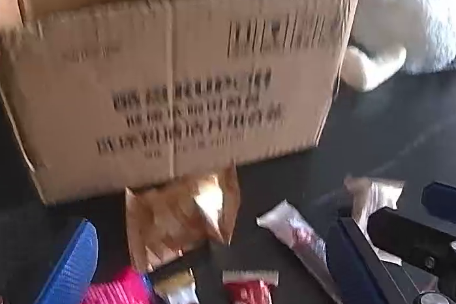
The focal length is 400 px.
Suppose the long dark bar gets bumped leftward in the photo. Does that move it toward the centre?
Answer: yes
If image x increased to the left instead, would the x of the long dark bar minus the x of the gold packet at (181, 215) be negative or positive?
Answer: negative
